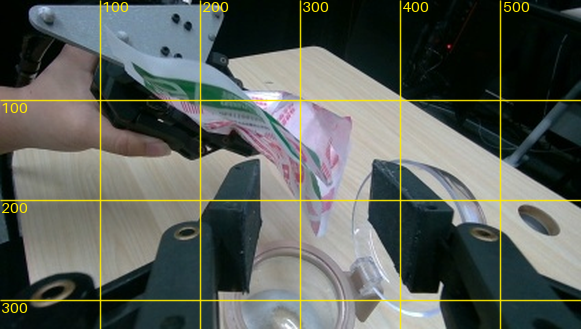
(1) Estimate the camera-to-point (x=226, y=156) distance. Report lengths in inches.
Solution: 15.6 inches.
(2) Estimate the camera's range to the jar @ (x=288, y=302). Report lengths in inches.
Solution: 10.2 inches.
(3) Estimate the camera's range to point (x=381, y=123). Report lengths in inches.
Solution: 19.9 inches.
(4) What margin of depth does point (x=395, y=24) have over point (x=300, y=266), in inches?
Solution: 48.1 inches.
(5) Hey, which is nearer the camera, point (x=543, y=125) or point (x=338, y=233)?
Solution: Point (x=338, y=233).
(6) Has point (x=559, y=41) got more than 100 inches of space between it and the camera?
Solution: Nope.
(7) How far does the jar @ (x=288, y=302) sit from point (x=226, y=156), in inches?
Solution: 8.2 inches.
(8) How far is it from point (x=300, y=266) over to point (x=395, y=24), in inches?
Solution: 60.0 inches.
